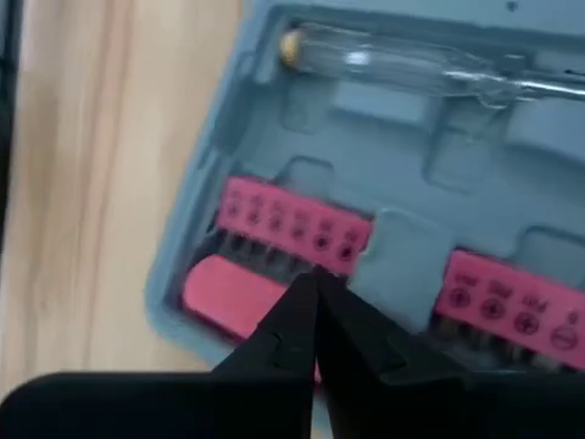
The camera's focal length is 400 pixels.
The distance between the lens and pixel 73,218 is 0.173 metres.
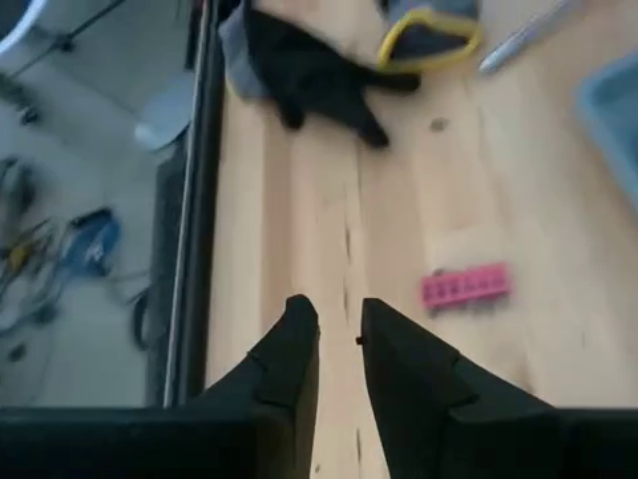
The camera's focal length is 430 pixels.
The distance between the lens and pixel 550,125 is 0.268 metres.
